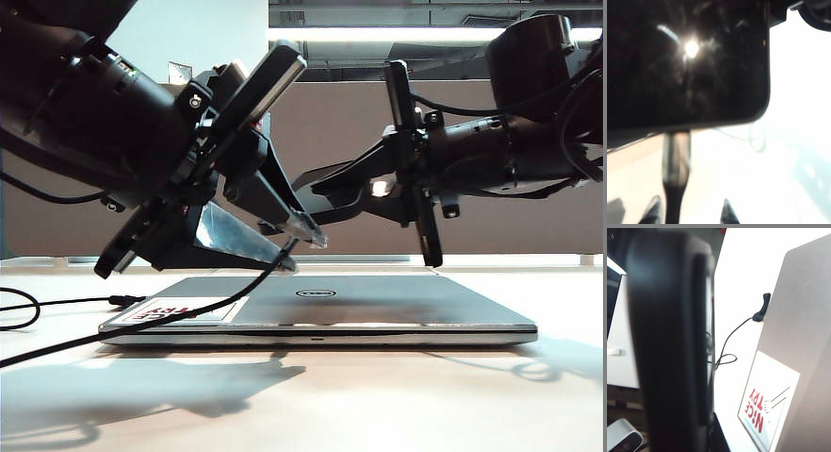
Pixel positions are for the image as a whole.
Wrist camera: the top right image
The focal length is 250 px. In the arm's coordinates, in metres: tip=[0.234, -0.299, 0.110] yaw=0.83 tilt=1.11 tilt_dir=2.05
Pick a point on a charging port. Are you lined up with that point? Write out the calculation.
Charging port: at (676, 128)
Going straight down, the gripper lands at: (624, 220)
Error right in the image ≈ -0.019 m, after correcting for the viewing angle (in raw pixels, the point is right of the landing spot)
Error up in the image ≈ 0.022 m
Image right, in the arm's axes = (cos(yaw), sin(yaw)) = (cos(0.83), sin(0.83)) = (0.675, 0.738)
Image up, in the arm's axes = (-sin(yaw), cos(yaw)) = (-0.738, 0.675)
Move = error right · image right + error up · image up = -0.019 · (0.675, 0.738) + 0.022 · (-0.738, 0.675) = (-0.029, 0.001) m
New position = tip + move = (0.234, -0.299) + (-0.029, 0.001) = (0.205, -0.298) m
Distance to move = √((-0.029)² + 0.001²) = 0.029 m
Lined up (within 0.02 m)? 0.029 ≥ 0.02, so no
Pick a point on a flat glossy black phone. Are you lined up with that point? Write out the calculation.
Flat glossy black phone: at (657, 50)
Going straight down, the gripper lands at: (624, 220)
Error right in the image ≈ -0.033 m, after correcting for the viewing angle (in raw pixels, the point is right of the landing spot)
Error up in the image ≈ 0.042 m
Image right, in the arm's axes = (cos(yaw), sin(yaw)) = (cos(0.83), sin(0.83)) = (0.675, 0.738)
Image up, in the arm's axes = (-sin(yaw), cos(yaw)) = (-0.738, 0.675)
Move = error right · image right + error up · image up = -0.033 · (0.675, 0.738) + 0.042 · (-0.738, 0.675) = (-0.053, 0.004) m
New position = tip + move = (0.234, -0.299) + (-0.053, 0.004) = (0.181, -0.295) m
Distance to move = √((-0.053)² + 0.004²) = 0.053 m
Lined up (within 0.02 m)? 0.053 ≥ 0.02, so no
